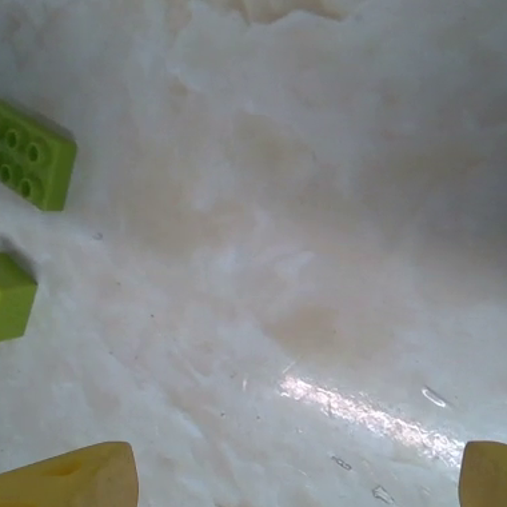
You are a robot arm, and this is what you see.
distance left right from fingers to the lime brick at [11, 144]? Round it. My estimate is 13 cm to the left.
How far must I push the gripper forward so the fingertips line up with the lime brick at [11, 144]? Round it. Around 16 cm forward.
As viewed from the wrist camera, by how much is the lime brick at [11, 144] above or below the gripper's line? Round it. Roughly 2 cm up.
